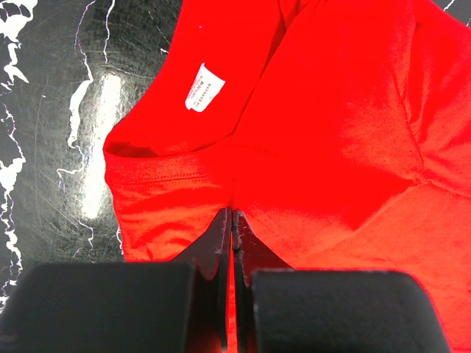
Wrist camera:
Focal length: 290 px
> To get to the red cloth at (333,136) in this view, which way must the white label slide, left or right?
right
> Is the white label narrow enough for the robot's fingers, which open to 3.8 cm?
Yes.
